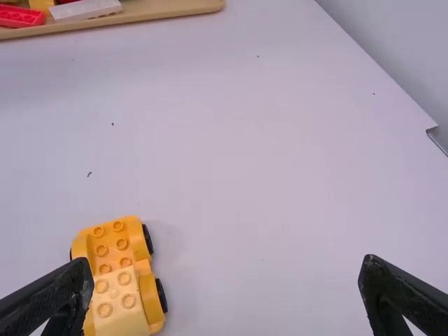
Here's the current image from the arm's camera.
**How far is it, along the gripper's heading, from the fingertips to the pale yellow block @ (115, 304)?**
Counting only the direction the gripper points, the pale yellow block @ (115, 304) is ahead of the jaw tips by 5.7 cm.

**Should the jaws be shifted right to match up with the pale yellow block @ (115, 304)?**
nope

